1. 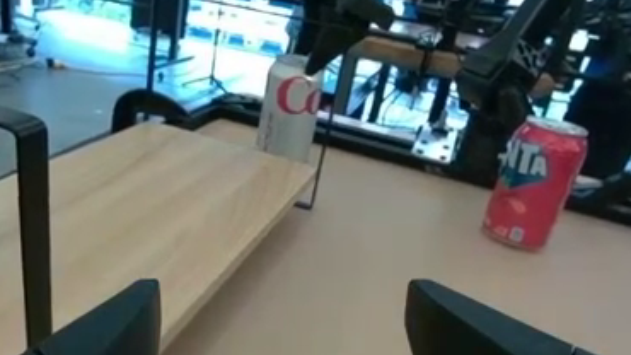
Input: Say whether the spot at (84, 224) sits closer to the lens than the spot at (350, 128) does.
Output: Yes.
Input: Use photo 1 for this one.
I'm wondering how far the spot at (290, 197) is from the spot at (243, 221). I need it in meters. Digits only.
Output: 0.069
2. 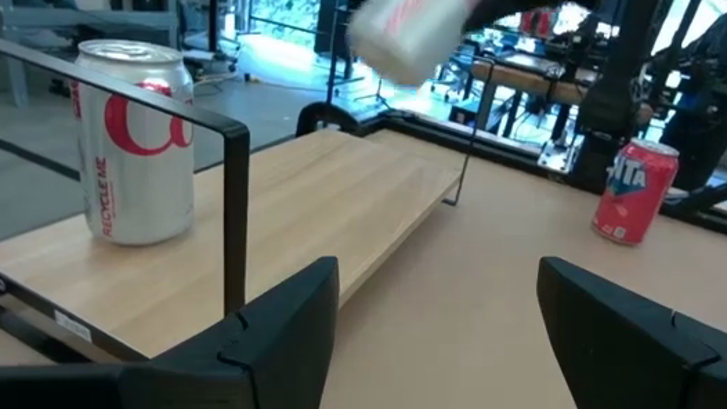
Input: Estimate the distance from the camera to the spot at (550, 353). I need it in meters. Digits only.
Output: 0.345
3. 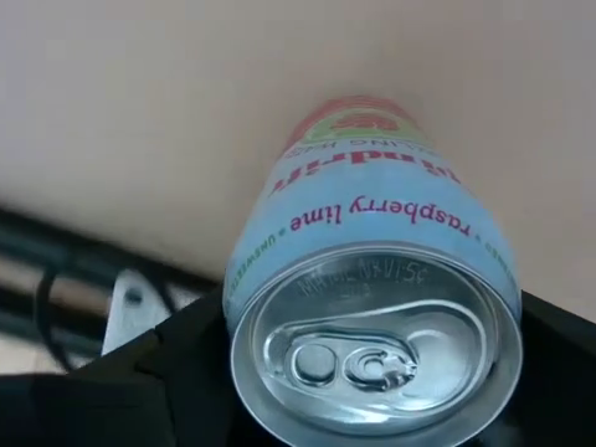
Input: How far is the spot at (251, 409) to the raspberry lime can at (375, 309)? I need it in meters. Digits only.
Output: 0.032
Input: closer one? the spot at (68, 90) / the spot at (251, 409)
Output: spot at (251, 409)
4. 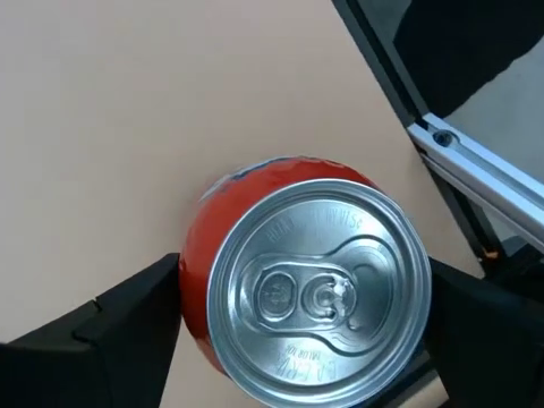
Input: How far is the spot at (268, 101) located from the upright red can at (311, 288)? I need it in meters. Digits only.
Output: 0.136
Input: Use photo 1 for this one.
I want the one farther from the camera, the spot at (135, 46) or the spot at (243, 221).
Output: spot at (135, 46)
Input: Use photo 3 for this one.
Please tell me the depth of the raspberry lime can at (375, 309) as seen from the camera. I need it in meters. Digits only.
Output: 0.072
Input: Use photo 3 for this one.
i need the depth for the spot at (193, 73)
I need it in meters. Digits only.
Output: 0.165
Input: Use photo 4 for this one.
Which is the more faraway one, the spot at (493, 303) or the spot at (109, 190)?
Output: spot at (109, 190)
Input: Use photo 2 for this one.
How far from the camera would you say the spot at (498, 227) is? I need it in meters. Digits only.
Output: 0.531
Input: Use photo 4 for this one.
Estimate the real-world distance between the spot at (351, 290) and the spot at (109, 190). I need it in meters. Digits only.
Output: 0.145
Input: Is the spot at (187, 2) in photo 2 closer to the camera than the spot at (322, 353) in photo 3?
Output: No.
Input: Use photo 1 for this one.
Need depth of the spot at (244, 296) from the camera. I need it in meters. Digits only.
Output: 0.413
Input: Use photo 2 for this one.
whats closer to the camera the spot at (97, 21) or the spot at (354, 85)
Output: spot at (97, 21)
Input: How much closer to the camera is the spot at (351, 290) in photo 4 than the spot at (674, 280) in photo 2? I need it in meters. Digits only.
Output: 0.390
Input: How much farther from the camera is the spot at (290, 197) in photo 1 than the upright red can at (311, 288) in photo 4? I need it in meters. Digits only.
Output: 0.388
